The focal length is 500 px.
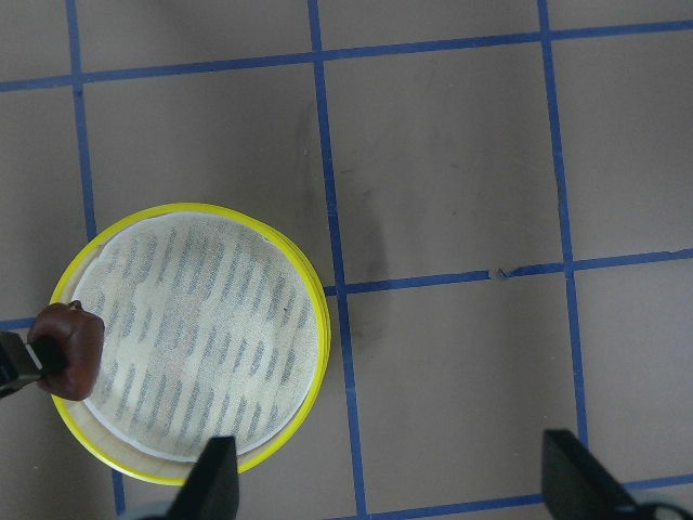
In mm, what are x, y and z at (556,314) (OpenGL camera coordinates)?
(212, -61, -523)

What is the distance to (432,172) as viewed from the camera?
51.7 cm

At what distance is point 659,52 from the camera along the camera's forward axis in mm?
524

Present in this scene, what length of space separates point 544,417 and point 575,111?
322 millimetres

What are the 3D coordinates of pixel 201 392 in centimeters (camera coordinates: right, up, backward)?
(-13.0, -11.7, -43.2)

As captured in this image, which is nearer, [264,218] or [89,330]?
[89,330]

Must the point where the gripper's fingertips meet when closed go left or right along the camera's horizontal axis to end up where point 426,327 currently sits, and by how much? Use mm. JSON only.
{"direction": "right", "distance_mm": 65}

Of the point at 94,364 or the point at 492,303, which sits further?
the point at 492,303

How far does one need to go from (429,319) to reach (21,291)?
1.360 ft

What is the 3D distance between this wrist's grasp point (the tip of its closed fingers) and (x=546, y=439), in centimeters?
4.8

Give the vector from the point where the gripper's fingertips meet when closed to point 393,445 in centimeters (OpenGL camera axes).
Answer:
(3.1, -13.6, -35.9)

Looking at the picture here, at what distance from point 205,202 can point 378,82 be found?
21.5cm

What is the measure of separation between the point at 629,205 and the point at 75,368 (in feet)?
1.735

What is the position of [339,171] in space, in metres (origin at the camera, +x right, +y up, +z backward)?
(-0.014, 0.087, -0.513)

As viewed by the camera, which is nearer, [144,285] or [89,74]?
[144,285]

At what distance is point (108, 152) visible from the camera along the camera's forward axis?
0.504 m

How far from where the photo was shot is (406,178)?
0.516 meters

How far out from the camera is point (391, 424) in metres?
0.518

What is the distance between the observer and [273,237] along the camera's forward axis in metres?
0.385

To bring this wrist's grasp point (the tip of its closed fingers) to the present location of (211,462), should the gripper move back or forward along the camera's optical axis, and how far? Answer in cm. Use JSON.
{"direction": "back", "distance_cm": 3.2}

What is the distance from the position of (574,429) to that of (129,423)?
437mm

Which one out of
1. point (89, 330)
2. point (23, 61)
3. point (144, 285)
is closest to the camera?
point (89, 330)

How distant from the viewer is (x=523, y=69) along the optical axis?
51.9 centimetres

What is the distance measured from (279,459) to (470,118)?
403 millimetres

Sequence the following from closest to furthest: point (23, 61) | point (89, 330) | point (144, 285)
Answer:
point (89, 330) → point (144, 285) → point (23, 61)

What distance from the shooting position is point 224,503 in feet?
0.427

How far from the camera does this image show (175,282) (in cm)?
42.5
